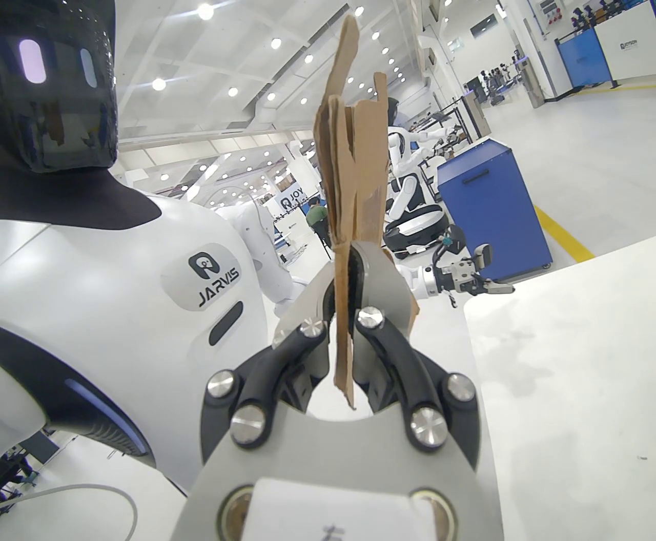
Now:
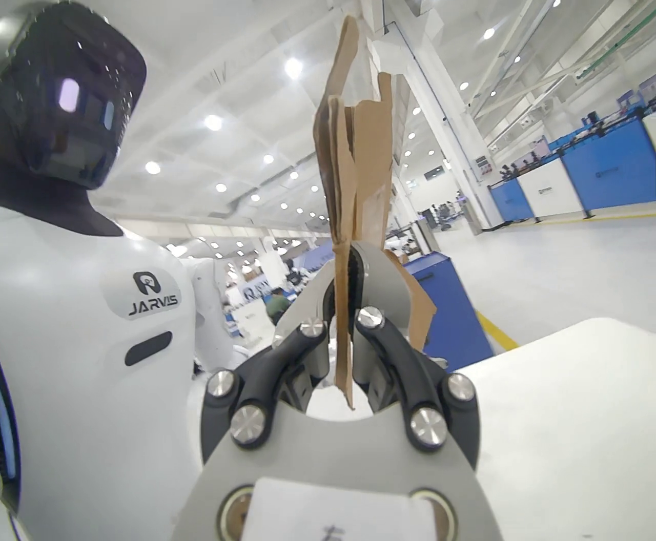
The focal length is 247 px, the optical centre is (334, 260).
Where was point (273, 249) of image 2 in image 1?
[301, 154]
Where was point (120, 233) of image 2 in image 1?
[157, 213]
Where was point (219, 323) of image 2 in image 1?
[275, 263]
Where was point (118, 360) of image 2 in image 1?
[203, 345]
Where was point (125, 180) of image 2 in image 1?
[137, 103]
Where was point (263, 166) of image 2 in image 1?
[272, 55]
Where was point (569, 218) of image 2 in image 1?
[653, 82]
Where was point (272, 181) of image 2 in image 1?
[285, 71]
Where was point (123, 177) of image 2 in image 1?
[134, 100]
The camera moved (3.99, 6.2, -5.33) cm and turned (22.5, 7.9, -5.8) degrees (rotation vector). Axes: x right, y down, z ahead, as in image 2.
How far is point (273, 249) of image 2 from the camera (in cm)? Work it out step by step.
In image 1: (301, 154)
Lens distortion: small
Corrected for the turn = (301, 154) rotated by (-22.5, -7.9, 5.8) degrees = (275, 251)
Disparity in x = 275 - 273 = 2 px, too small to triangulate
Depth by eye ≈ 645.4 cm
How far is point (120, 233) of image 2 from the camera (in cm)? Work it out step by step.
In image 1: (157, 213)
Lens distortion: too large to triangulate
Depth by eye ≈ 30.5 cm
